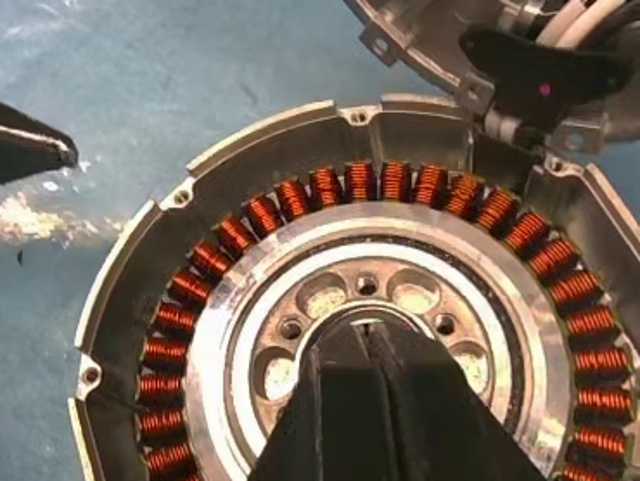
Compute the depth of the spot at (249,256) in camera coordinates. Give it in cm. 11.9 cm.
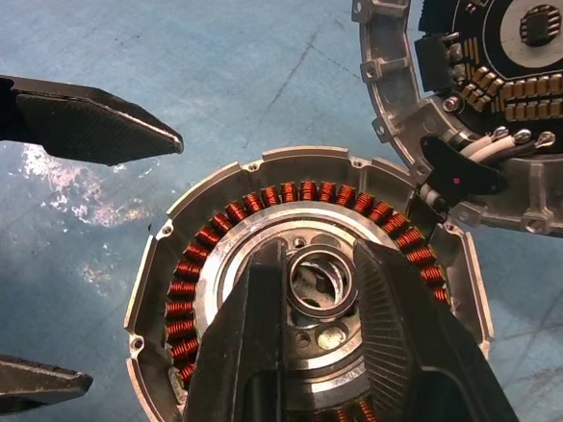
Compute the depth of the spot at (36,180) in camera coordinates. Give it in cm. 17.8 cm.
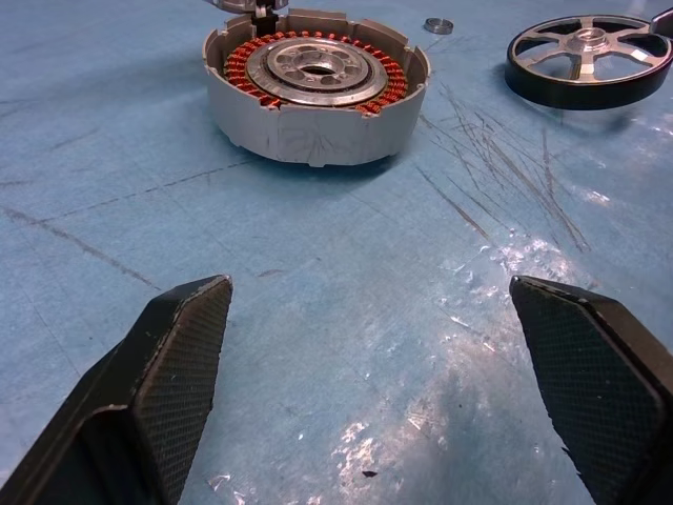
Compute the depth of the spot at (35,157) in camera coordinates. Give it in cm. 15.3 cm.
